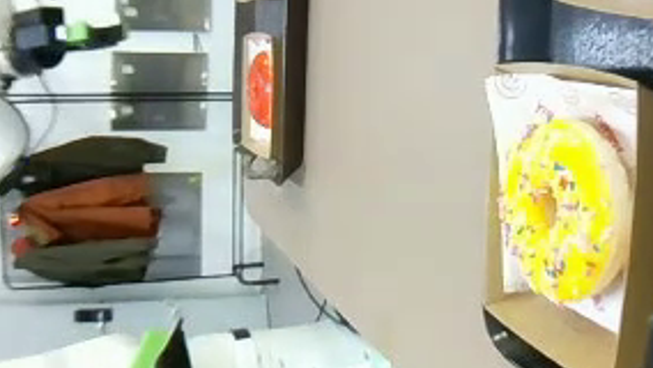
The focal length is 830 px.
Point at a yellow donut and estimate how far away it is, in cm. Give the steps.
Location: (569, 196)
Opposite edges: (564, 120), (564, 302)
Size in the image = 302 - 120 = 182 px
Actual size ≈ 9.1 cm
Distance from the camera = focal length * actual size / size in the image = 830 * 9.1 / 182 = 41.5 cm
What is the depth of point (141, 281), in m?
4.316
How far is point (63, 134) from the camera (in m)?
4.196
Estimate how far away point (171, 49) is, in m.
4.390
